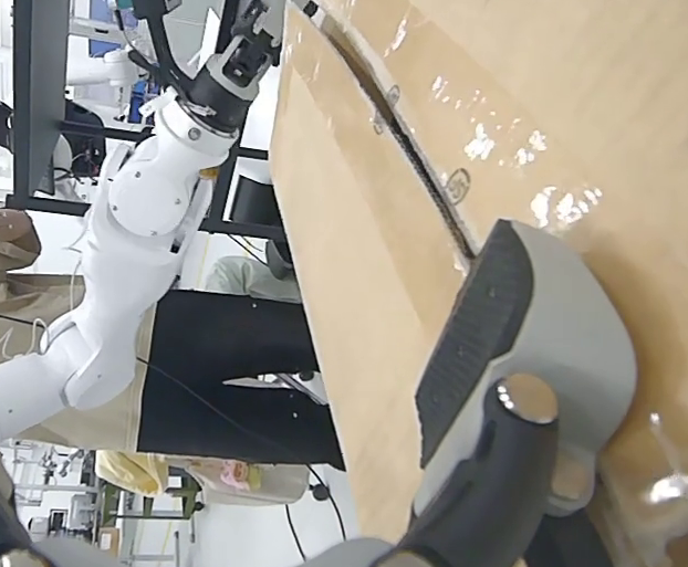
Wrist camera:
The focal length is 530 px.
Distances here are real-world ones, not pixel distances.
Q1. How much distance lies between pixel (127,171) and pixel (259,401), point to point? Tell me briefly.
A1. About 64.4 cm apart.

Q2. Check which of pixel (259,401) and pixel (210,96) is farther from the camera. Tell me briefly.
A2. Probably pixel (259,401).

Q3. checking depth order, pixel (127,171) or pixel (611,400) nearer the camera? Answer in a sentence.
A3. It looks like pixel (611,400) is nearer.

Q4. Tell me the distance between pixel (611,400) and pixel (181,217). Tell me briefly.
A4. approx 45.7 cm

